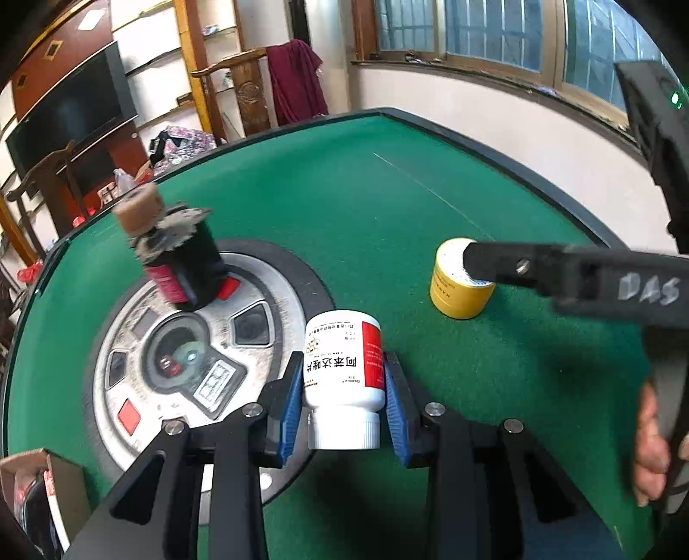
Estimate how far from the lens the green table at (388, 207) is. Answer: Roughly 23.5 centimeters
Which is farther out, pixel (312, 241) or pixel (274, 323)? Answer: Pixel (312, 241)
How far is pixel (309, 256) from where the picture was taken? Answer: Roughly 20.0 centimeters
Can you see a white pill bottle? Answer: Yes
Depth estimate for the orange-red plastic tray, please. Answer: Not found
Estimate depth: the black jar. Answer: Roughly 14.8 centimeters
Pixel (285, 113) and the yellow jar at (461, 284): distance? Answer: Roughly 107.6 centimeters
